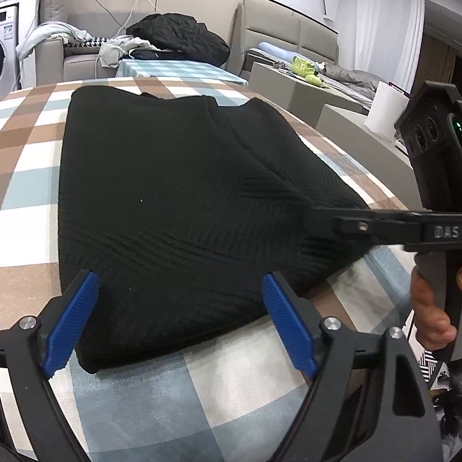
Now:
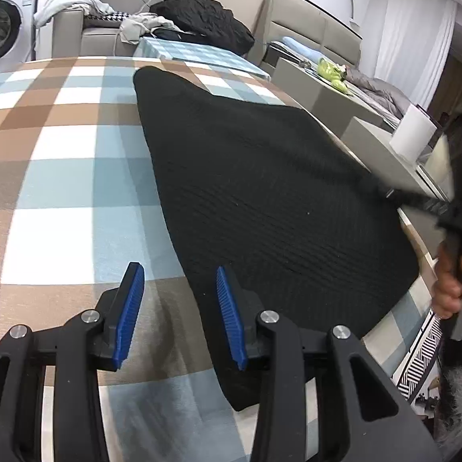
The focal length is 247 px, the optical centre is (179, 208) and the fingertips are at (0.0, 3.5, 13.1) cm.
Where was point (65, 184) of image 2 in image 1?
[42, 187]
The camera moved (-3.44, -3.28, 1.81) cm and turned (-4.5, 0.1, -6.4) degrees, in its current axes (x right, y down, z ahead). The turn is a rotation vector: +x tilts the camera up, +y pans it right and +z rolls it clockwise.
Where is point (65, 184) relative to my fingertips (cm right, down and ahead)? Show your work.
Match in image 1: (42, 187)
Lens distortion: too large to triangulate
Estimated depth ≈ 20.3 cm
Right of the camera ≈ -10.2 cm
Down from the camera ≈ -2.1 cm
Offset = (right, down, depth) - fingertips = (-10.2, -2.1, 20.3) - (0.0, 3.5, 13.1) = (-10.2, -5.6, 7.2) cm
If I closed now, would that point be between the fingertips? no
